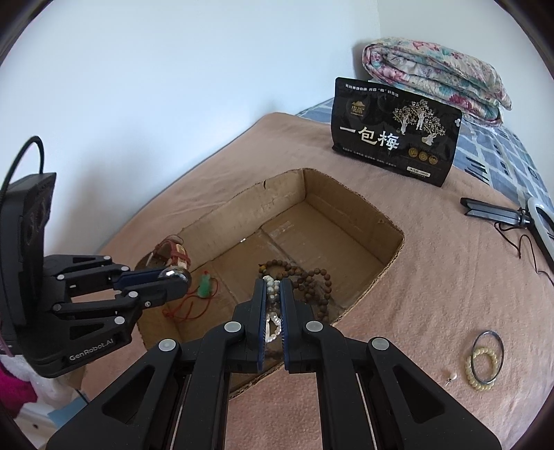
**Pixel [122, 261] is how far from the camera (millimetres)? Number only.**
294

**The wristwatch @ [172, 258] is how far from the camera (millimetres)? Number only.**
166

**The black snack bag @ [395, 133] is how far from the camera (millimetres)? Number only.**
293

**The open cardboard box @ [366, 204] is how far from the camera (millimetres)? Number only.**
211

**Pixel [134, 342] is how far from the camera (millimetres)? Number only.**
205

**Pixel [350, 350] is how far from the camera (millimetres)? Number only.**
64

